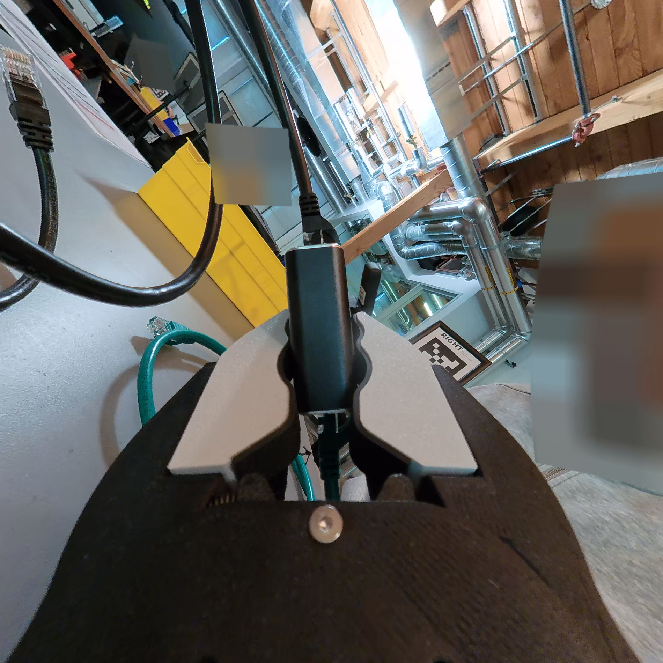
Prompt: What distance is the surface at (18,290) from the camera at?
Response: about 4.7 inches

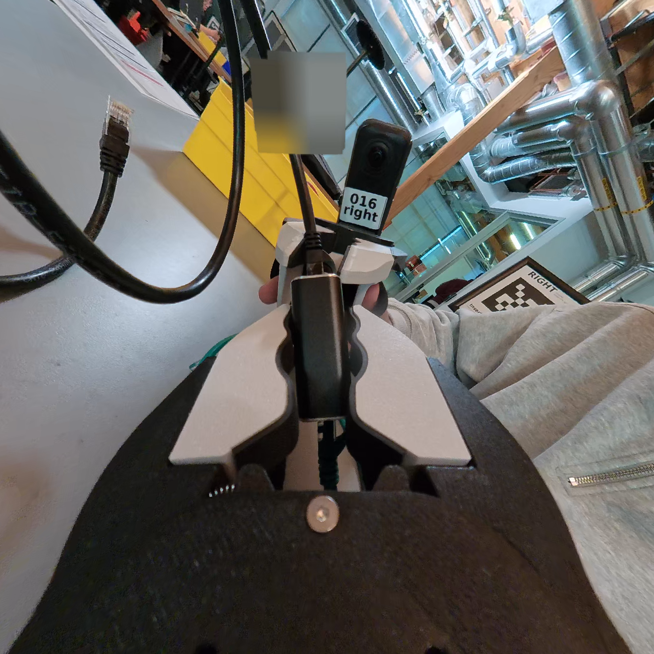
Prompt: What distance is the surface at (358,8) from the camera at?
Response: about 166.7 inches

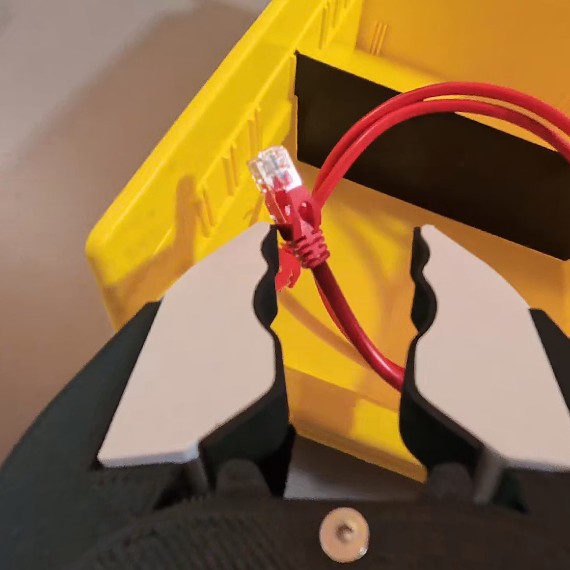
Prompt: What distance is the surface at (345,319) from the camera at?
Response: about 5.8 inches

